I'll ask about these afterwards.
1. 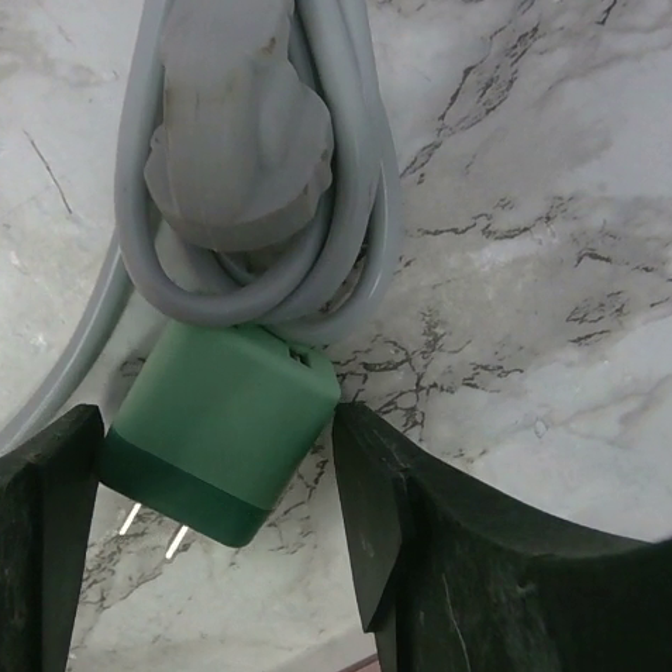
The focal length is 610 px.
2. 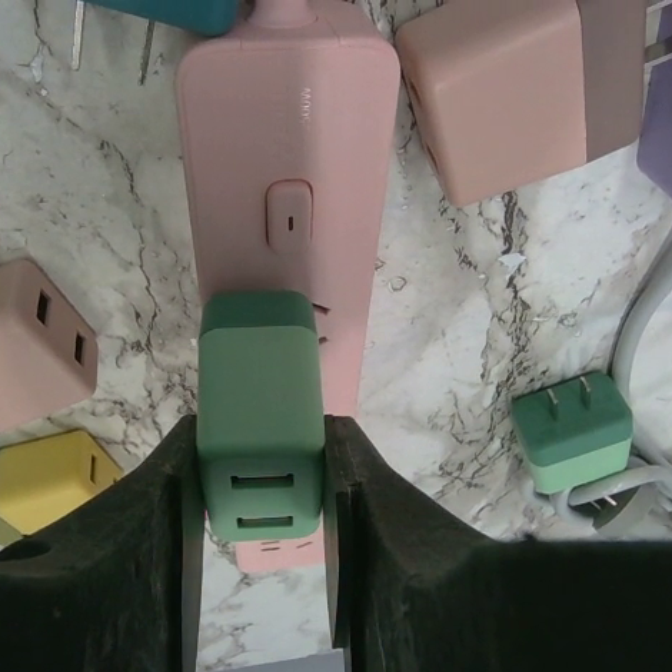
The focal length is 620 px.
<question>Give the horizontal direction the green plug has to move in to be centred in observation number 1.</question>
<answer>right</answer>
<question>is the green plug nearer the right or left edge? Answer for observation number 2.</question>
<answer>right</answer>
